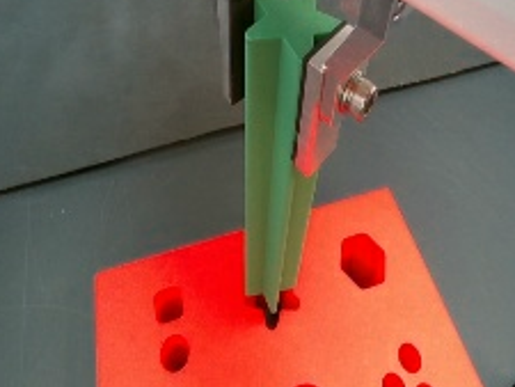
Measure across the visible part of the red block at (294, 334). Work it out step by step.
Physical size ≈ 23.5 cm
Edge pixels: (97, 334), (456, 334)
Size in the image = 456 - 97 = 359 px
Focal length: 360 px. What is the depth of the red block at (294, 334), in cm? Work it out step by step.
Distance = focal length × physical size / size in the image = 360 × 23.5 / 359 = 23.6 cm
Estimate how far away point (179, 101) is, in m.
0.35
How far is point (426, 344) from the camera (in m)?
0.23
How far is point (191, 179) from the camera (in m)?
0.35
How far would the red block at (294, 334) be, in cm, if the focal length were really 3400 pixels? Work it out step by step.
Distance = focal length × physical size / size in the image = 3400 × 23.5 / 359 = 222.6 cm
